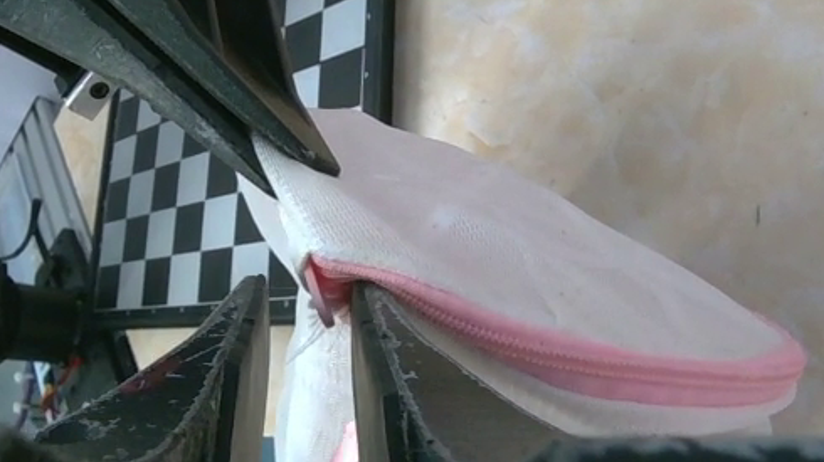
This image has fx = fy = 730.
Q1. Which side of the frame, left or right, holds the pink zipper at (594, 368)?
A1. right

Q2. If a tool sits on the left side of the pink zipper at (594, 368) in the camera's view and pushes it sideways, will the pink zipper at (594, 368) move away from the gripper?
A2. yes

